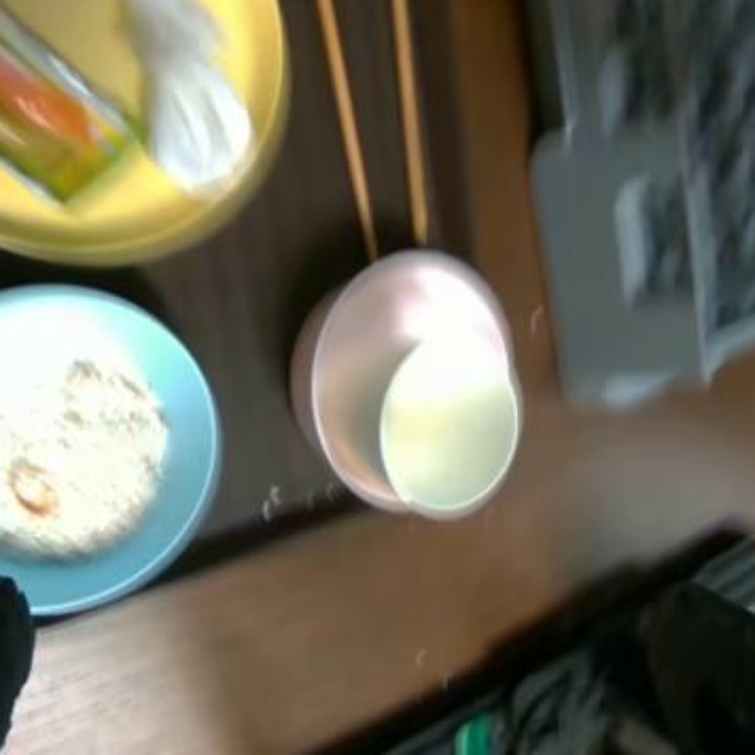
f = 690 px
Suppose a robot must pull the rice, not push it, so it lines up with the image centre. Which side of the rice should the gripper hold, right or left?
right
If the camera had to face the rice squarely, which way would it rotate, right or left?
left
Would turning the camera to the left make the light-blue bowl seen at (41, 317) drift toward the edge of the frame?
no
